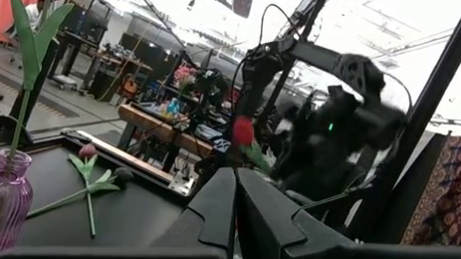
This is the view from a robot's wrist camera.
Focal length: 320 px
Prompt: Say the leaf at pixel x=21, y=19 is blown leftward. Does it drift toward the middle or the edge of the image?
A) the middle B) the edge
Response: B) the edge

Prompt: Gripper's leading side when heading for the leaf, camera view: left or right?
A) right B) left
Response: B) left

